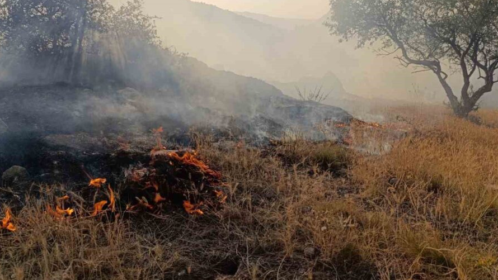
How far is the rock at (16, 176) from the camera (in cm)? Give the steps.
Edges: (1, 175), (28, 175)
True size ≈ 30.1 cm
Size in pixels = 28 − 1 = 27 px
Focal length ≈ 330 px
Distance = focal length × true size ÷ size in pixels = 330 × 30.1 ÷ 27 = 367.9 cm
